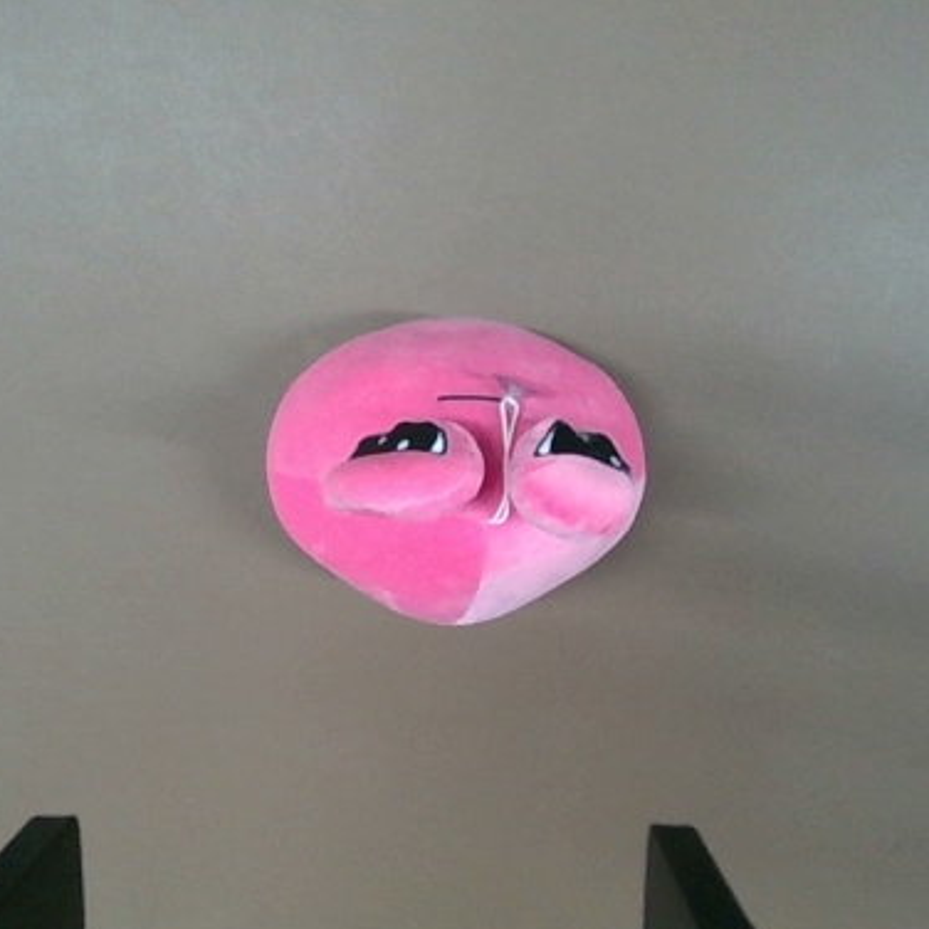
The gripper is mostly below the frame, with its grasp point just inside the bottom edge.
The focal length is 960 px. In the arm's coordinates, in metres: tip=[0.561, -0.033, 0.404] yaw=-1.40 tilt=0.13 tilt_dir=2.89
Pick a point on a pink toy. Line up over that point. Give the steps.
Pink toy: pixel (455, 468)
Going straight down, the gripper lands at: (432, 543)
Gap right in the picture ~ 0.011 m
Gap up in the picture ~ 0.040 m
Picture right, in the arm's axes = (cos(yaw), sin(yaw)) = (cos(-1.40), sin(-1.40)) = (0.170, -0.985)
Picture up, in the arm's axes = (-sin(yaw), cos(yaw)) = (0.985, 0.170)
Move = gap right * picture right + gap up * picture up = 0.011 * (0.170, -0.985) + 0.040 * (0.985, 0.170) = (0.041, -0.004) m
New position = tip + move = (0.561, -0.033) + (0.041, -0.004) = (0.602, -0.037) m
Distance to move = sqrt(0.041**2 + (-0.004)**2) = 0.041 m
Lined up before moving (within 0.02 m)? 0.041 >= 0.02, so no
